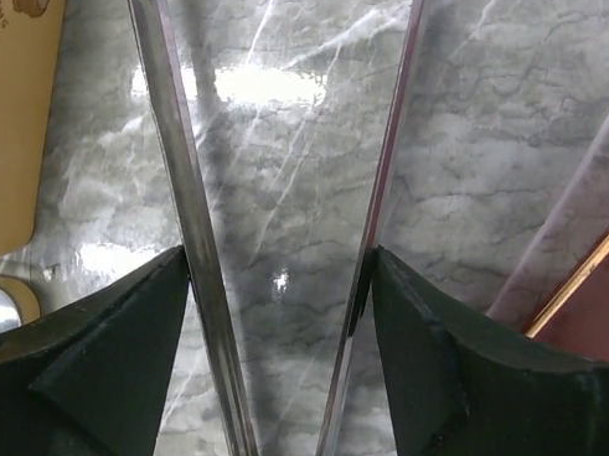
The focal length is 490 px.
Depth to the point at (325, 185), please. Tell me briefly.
About 156 mm from the camera.
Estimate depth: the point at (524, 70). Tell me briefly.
That's 140 mm.
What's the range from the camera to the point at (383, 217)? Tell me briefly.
I'd estimate 154 mm.
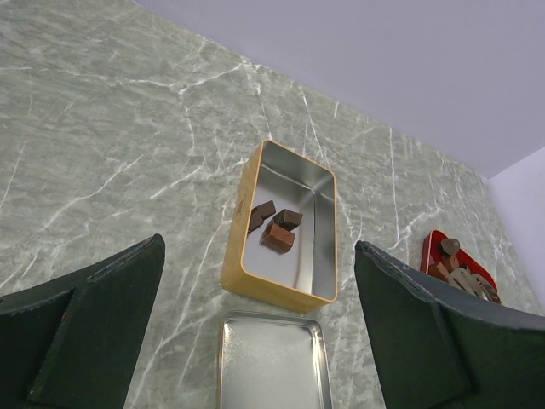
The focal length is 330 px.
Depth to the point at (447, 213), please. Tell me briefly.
About 676 mm from the camera.
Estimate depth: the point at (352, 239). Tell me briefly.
That's 489 mm.
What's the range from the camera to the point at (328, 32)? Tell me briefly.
I'd estimate 568 mm.
